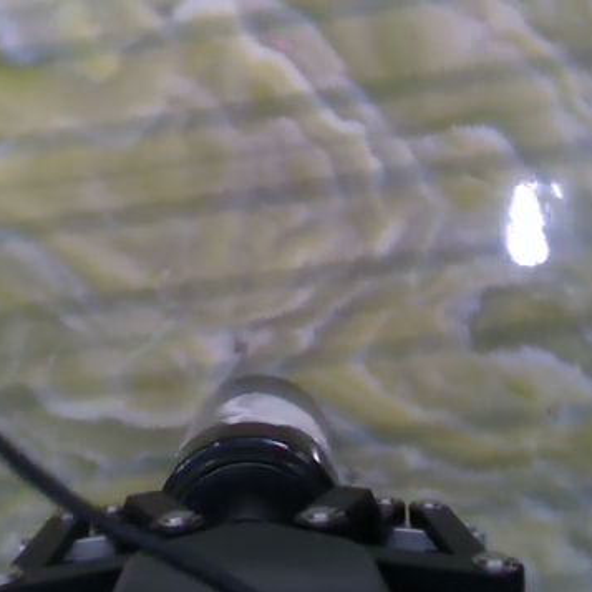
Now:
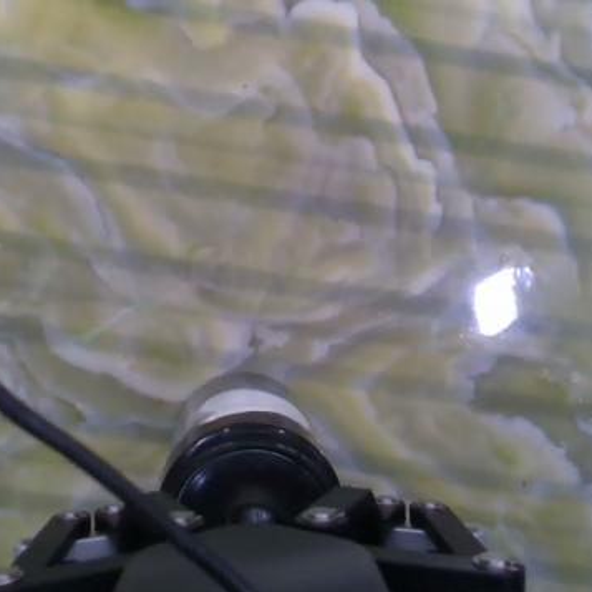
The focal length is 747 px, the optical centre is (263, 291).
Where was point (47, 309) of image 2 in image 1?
[31, 373]
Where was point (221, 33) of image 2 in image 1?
[112, 61]
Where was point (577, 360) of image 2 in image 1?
[565, 271]
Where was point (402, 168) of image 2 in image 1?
[329, 134]
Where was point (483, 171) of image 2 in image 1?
[411, 113]
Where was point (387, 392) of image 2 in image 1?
[384, 359]
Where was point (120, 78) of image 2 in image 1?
[33, 133]
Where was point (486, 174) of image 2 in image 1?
[416, 115]
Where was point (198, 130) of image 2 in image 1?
[121, 159]
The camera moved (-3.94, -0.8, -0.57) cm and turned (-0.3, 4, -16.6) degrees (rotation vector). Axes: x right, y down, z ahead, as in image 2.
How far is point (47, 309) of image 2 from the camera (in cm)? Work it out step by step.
In image 1: (31, 373)
Lens distortion: small
Without the rotation = (31, 373) rotated by (0.3, -4, 16.6) degrees = (-40, 292)
Shift in x = -40 - 47 = -87 px
Pixels from centre = -40 - 263 = -303 px
Depth = (focal length · move right - pixels from centre · move ahead) / shift = (747 · (-3.94) - (-303) · (-0.57)) / (-87) = (-2943.18 - 172.71) / (-87) = -3115.89 / (-87) = 35.8 cm
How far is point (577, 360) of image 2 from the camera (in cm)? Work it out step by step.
In image 1: (565, 271)
Lens distortion: small
Without the rotation = (565, 271) rotated by (0.3, -4, 16.6) degrees = (500, 345)
Shift in x = 500 - 577 = -77 px
Pixels from centre = 500 - 263 = 237 px
Depth = (focal length · move right - pixels from centre · move ahead) / shift = (747 · (-3.94) - 237 · (-0.57)) / (-77) = (-2943.18 - (-135.09)) / (-77) = -2808.09 / (-77) = 36.5 cm
